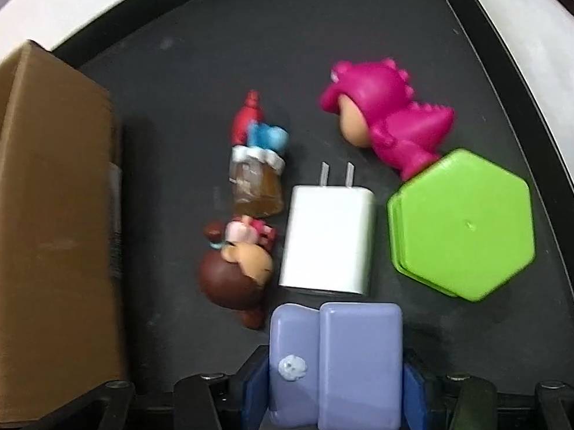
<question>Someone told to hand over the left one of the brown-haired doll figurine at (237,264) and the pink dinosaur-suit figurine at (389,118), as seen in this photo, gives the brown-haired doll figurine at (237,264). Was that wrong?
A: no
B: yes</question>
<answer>A</answer>
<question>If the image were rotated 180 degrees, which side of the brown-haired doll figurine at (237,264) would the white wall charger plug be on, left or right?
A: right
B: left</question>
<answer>B</answer>
